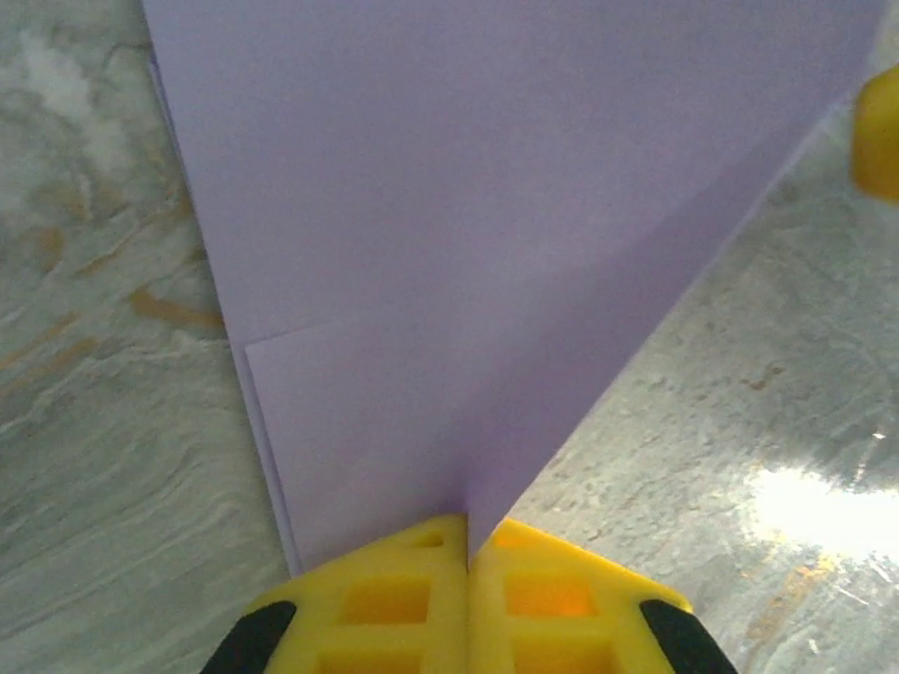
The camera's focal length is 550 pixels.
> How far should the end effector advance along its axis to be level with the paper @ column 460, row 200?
0.024m
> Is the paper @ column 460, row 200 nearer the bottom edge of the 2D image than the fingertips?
no
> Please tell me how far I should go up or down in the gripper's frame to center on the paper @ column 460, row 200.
0.053m up
